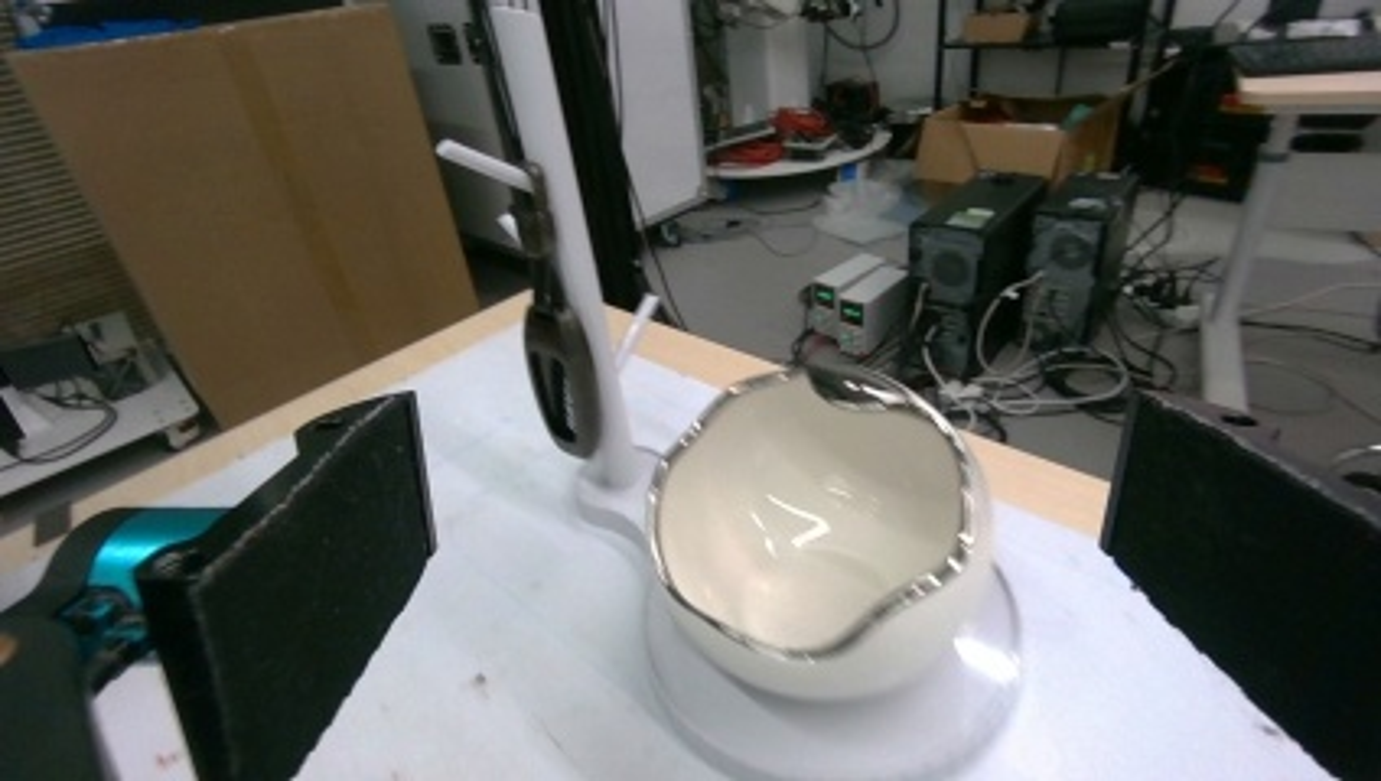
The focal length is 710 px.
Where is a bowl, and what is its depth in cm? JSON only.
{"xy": [822, 512], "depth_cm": 32.8}
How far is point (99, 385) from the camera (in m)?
1.853
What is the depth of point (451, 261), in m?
2.056
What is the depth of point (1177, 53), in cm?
222.0
